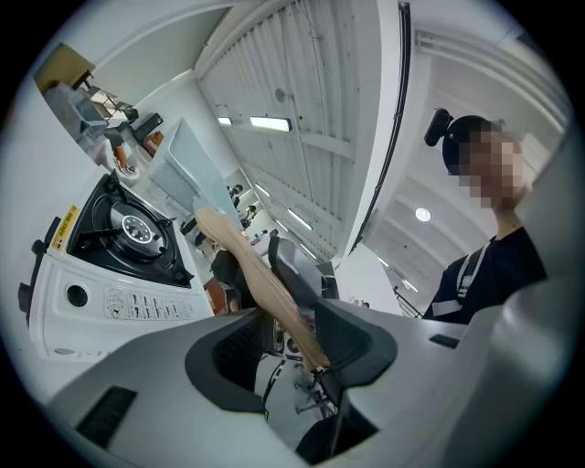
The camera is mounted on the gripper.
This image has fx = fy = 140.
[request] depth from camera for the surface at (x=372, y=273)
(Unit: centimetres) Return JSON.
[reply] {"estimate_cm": 495.7}
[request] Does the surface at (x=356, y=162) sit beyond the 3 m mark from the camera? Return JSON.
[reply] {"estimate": false}
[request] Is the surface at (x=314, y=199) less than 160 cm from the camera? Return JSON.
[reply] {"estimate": false}
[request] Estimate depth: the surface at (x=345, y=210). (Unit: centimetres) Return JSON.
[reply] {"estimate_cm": 281.8}
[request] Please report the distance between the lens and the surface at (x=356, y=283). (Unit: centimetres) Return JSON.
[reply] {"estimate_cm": 465.6}
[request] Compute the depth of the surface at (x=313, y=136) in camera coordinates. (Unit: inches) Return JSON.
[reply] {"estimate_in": 72.7}
